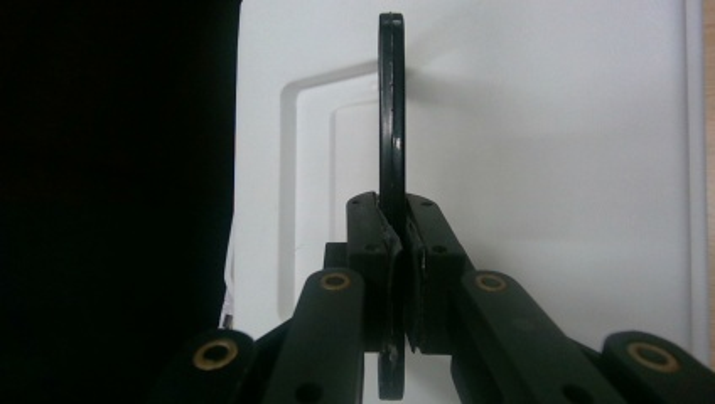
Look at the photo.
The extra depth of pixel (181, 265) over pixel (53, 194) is 18 cm.
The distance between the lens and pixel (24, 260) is 86 cm.
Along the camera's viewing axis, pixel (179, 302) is 107 cm out.
